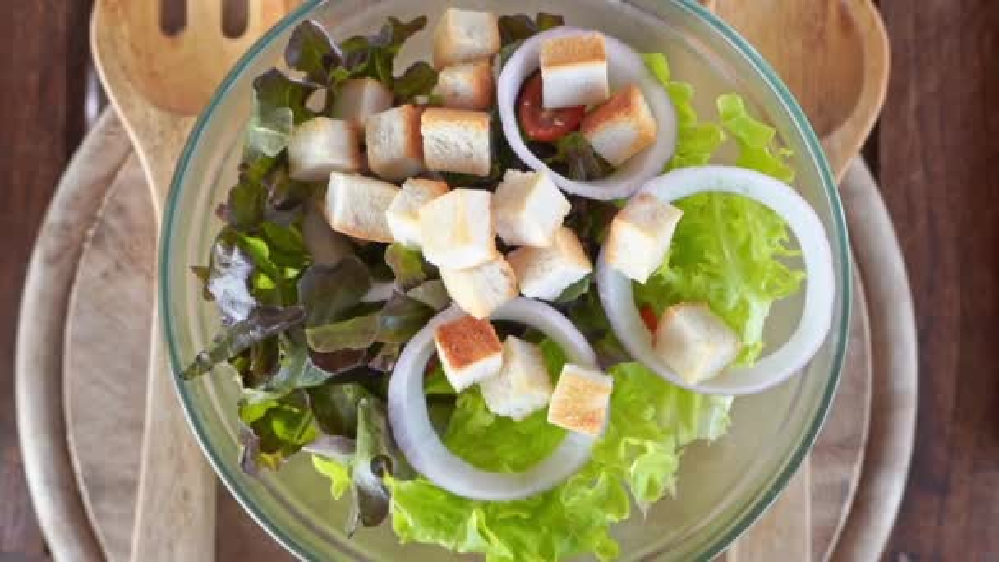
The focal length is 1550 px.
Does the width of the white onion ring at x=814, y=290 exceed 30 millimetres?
Yep.

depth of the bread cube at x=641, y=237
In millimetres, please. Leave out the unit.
452

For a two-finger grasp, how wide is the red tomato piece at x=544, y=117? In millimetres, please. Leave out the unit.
20

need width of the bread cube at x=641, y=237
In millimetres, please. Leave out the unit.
18

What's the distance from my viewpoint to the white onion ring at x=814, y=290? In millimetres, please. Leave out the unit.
486

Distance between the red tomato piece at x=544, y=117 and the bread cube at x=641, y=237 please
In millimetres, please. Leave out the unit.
63

